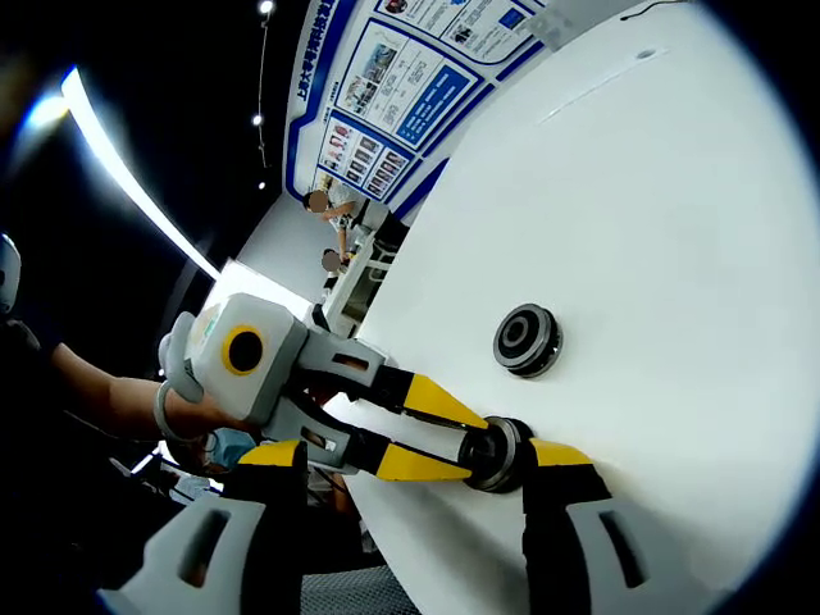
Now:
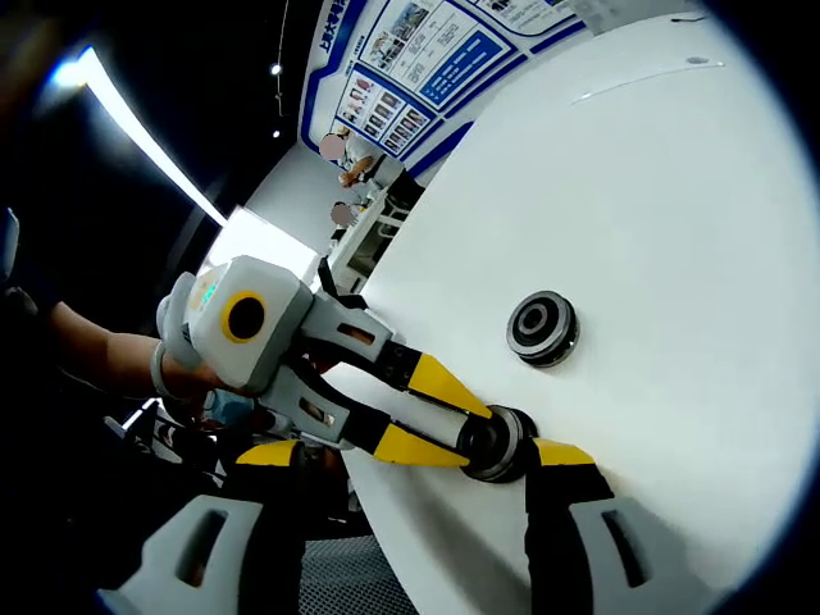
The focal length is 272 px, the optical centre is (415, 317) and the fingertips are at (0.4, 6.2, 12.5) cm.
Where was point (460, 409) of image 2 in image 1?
[457, 423]
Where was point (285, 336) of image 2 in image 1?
[283, 368]
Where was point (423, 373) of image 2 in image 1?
[417, 392]
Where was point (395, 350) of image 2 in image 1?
[388, 373]
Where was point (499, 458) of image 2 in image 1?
[499, 466]
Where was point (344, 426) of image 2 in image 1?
[345, 449]
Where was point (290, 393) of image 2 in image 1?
[291, 424]
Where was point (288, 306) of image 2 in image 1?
[285, 339]
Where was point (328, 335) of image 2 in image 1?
[324, 365]
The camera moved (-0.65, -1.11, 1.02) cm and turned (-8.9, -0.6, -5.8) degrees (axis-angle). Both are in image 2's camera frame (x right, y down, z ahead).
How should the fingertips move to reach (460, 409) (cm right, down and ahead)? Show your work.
Same point in image 1: (457, 423)
Lens distortion: small
Without the rotation = (457, 423) rotated by (8.9, 0.6, 5.8) degrees = (450, 381)
Disparity in y = 381 - 409 = -28 px
Pixels from centre = 381 - 317 = 64 px
Depth = (focal length * move down - pixels from centre * move ahead) / disparity = (272 * (-1.11) - 64 * 1.02) / (-28) = (-301.92 - 65.28) / (-28) = -367.2 / (-28) = 13.1 cm
Right of the camera ≈ 2.3 cm
Down from the camera ≈ 4.7 cm
Offset = (right, down, depth) - fingertips = (2.3, 4.7, 13.1) - (0.4, 6.2, 12.5) = (1.9, -1.5, 0.6) cm
Between the fingers? maybe
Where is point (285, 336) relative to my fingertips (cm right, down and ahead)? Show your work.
Same point in image 1: (283, 368)
Lens distortion: too large to triangulate
Depth by eye ≈ 14.3 cm
Right of the camera ≈ -7.5 cm
Down from the camera ≈ 1.1 cm
Offset = (right, down, depth) - fingertips = (-7.5, 1.1, 14.3) - (0.4, 6.2, 12.5) = (-7.9, -5.1, 1.8) cm
Between the fingers? no
